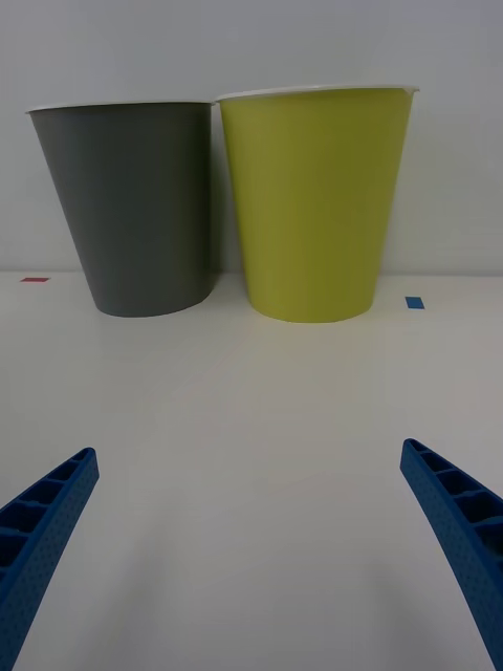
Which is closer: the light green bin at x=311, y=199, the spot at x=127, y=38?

the light green bin at x=311, y=199

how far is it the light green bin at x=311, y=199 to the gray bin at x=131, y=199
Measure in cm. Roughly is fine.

19 cm

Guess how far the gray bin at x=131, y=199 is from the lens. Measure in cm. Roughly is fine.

43 cm

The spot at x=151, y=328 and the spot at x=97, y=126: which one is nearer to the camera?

the spot at x=97, y=126

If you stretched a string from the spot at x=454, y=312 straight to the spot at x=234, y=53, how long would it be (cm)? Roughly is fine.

40 cm

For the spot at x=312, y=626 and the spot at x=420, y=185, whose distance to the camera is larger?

the spot at x=420, y=185

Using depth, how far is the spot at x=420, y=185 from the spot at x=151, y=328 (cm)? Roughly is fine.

39 cm

